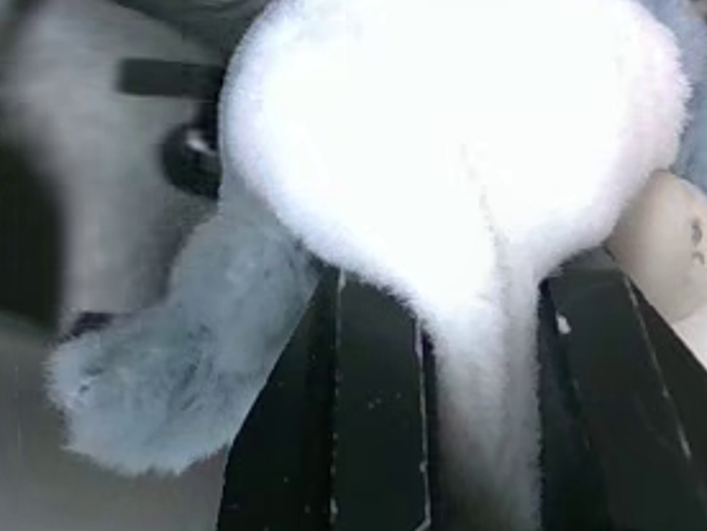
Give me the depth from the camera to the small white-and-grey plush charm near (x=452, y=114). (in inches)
Approximately 3 inches.
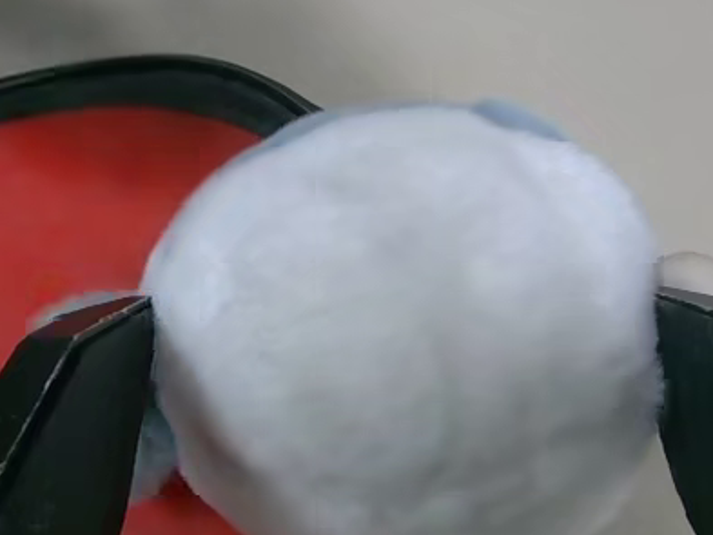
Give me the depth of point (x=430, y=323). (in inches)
Approximately 3 inches.
